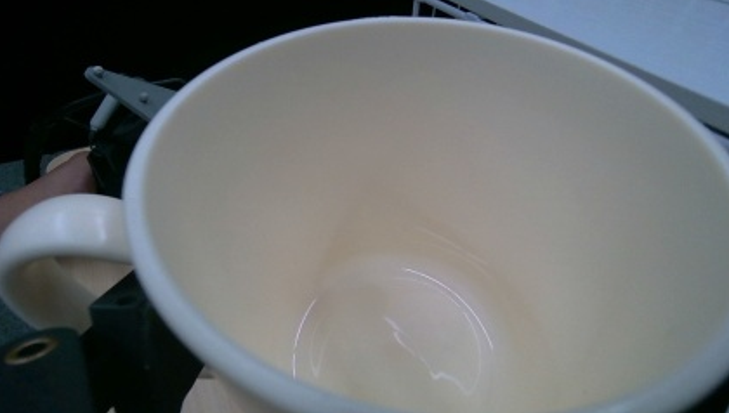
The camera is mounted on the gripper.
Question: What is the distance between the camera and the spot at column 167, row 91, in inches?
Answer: 11.2 inches

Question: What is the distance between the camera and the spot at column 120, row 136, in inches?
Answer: 10.9 inches

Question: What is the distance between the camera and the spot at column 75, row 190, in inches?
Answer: 11.3 inches

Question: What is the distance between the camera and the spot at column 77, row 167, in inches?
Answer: 11.2 inches

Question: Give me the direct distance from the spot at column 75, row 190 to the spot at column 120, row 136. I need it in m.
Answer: 0.058 meters

